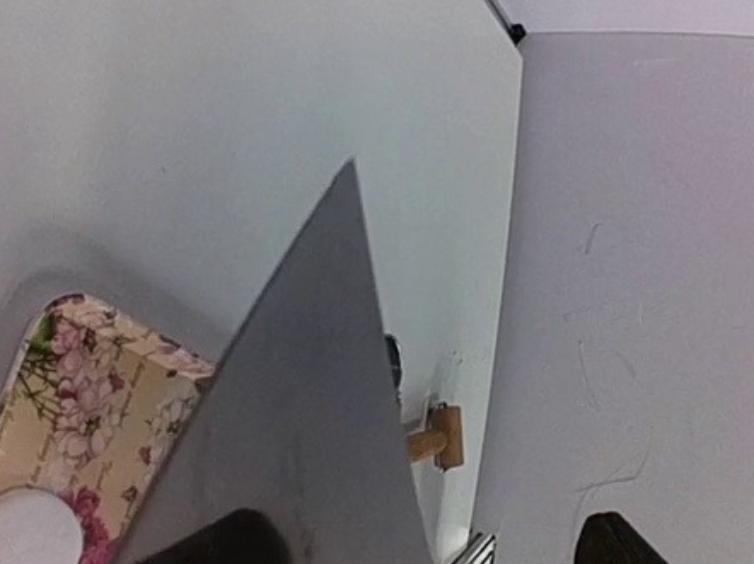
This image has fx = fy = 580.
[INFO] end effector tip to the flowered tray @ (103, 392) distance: 190 mm
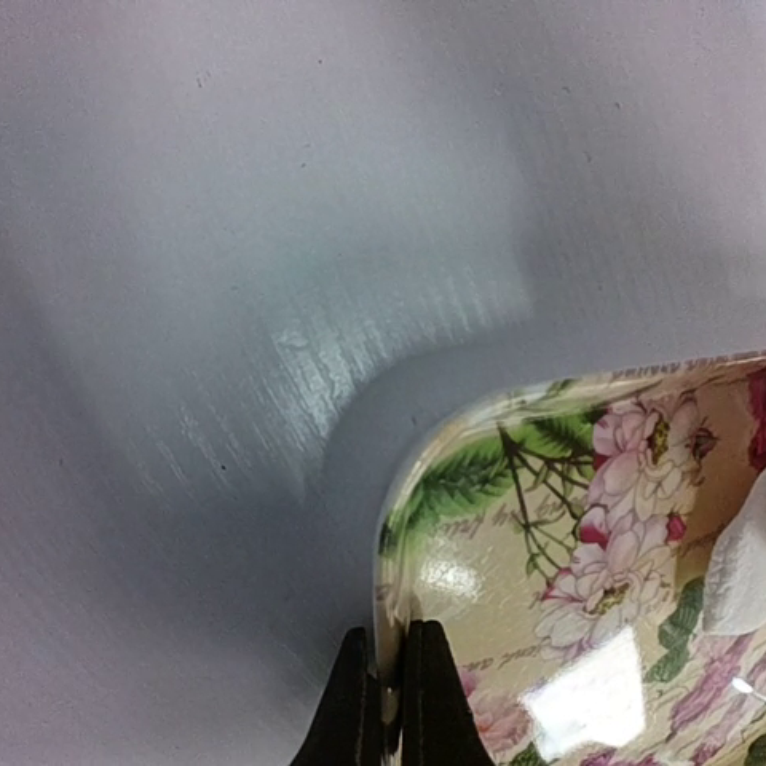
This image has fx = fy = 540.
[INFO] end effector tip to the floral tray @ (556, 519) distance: 40 mm
